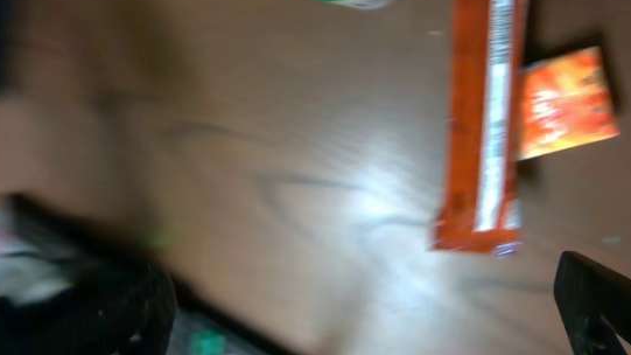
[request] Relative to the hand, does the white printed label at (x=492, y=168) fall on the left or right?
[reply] right
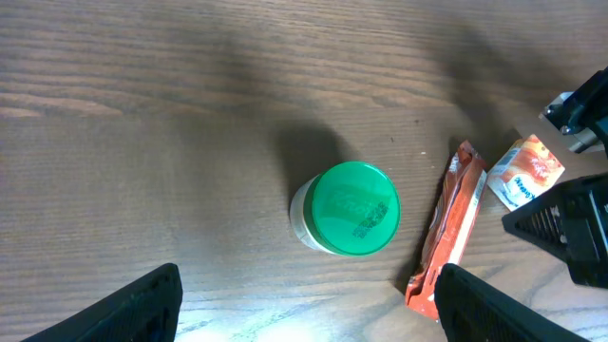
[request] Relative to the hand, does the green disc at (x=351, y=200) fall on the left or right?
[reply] right
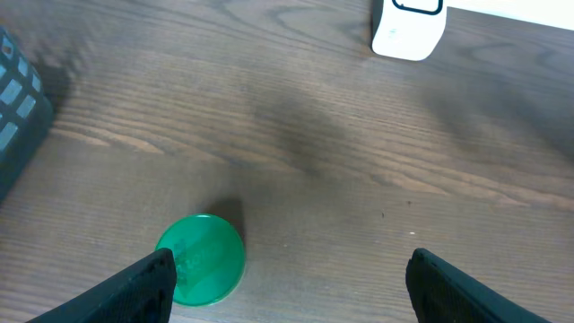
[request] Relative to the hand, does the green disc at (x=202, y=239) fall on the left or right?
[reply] left
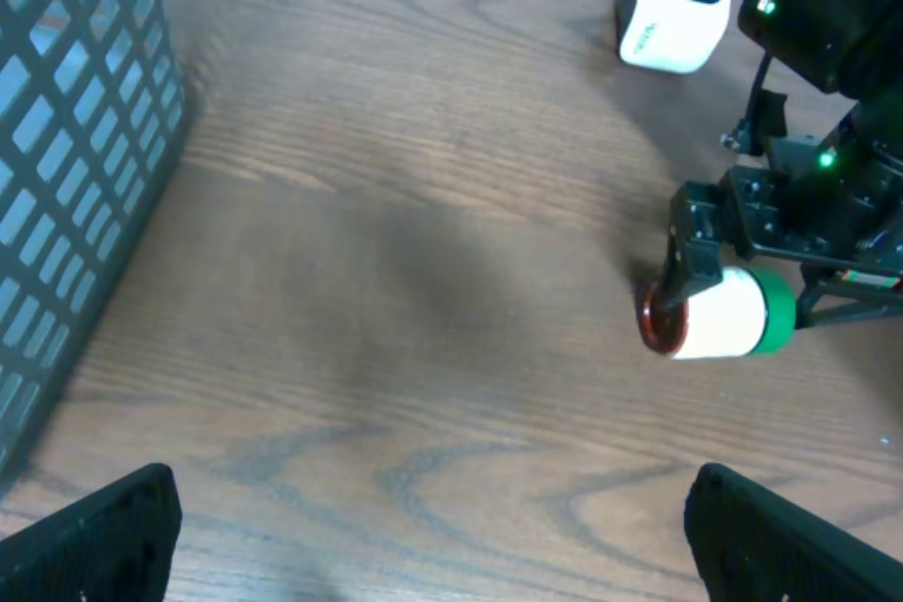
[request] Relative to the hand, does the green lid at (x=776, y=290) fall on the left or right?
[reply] right
